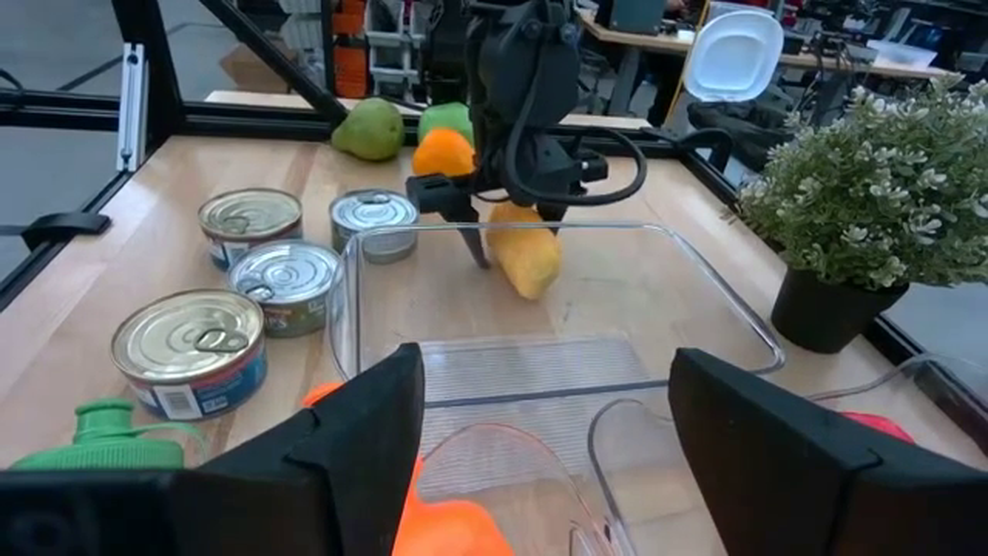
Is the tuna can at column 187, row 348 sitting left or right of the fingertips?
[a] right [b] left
[b] left
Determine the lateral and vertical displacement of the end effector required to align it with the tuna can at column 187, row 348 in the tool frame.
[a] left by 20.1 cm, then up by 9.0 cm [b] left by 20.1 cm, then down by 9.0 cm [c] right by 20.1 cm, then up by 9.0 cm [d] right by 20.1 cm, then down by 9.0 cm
[b] left by 20.1 cm, then down by 9.0 cm
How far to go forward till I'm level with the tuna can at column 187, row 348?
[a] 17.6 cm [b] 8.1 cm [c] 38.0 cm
[a] 17.6 cm
